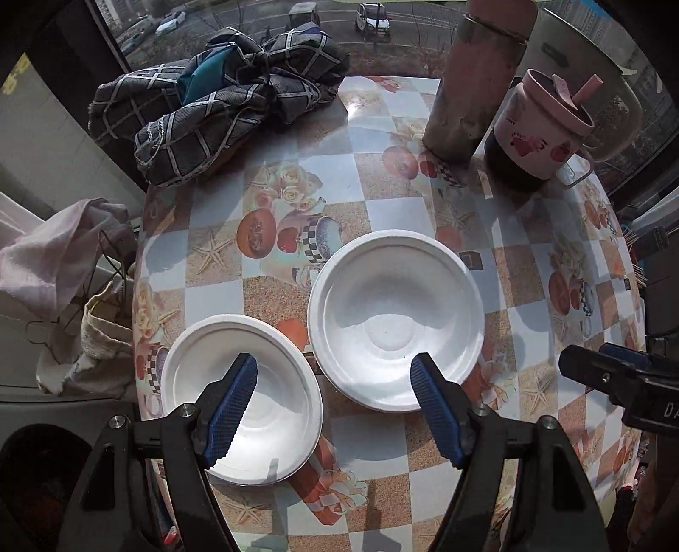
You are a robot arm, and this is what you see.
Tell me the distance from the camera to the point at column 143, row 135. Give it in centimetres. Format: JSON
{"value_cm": 17.4}
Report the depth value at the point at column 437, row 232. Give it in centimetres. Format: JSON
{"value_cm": 24.5}
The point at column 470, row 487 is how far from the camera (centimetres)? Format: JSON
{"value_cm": 4.3}
